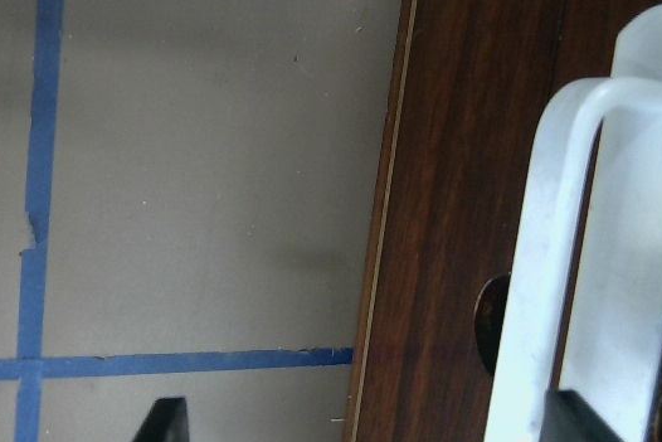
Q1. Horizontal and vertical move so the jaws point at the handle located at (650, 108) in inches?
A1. Go 3.0 inches to the right and 3.2 inches up.

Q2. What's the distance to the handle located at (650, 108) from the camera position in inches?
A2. Around 6.0 inches.

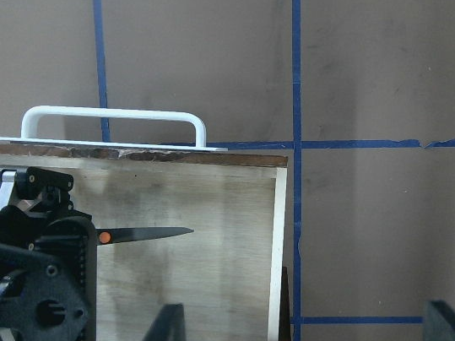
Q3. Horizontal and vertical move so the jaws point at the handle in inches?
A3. Go 9.0 inches to the left and 3.0 inches up.

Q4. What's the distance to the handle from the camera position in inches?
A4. Around 13.5 inches.

